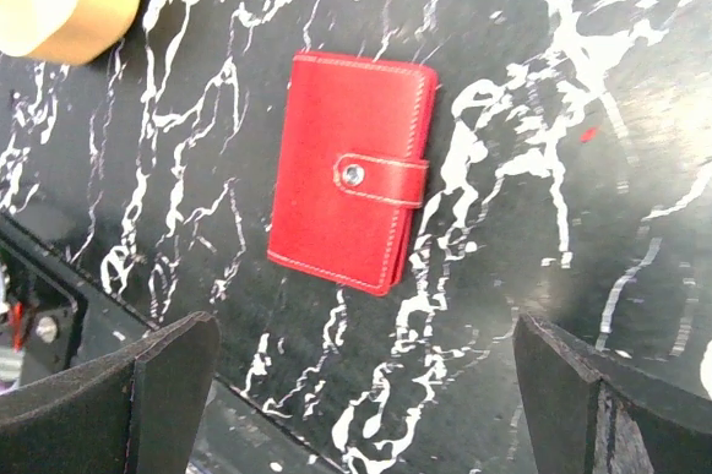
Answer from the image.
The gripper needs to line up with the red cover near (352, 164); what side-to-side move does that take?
That's 8 mm to the left.
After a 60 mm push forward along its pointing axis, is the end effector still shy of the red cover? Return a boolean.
True
